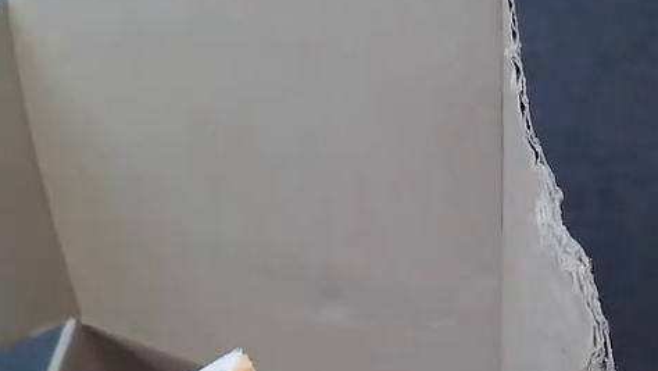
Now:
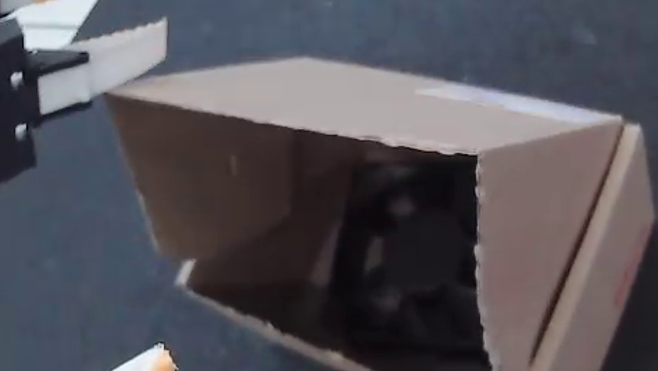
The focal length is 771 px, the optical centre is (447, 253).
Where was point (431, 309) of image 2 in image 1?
out of view
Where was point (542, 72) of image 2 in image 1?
hidden
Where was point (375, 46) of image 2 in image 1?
hidden
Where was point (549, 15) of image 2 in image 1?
hidden
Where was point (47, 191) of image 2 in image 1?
out of view
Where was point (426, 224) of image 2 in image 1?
out of view
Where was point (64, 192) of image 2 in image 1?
out of view
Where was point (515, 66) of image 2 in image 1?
hidden
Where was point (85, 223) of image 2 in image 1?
out of view
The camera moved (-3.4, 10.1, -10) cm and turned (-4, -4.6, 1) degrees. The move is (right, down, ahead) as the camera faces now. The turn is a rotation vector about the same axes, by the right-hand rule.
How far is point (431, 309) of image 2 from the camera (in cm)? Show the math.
Same point in image 1: out of view, so can't triangulate
Depth ≈ 37.0 cm
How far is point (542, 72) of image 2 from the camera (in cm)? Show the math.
Same point in image 1: hidden, so can't triangulate
Depth ≈ 42.3 cm
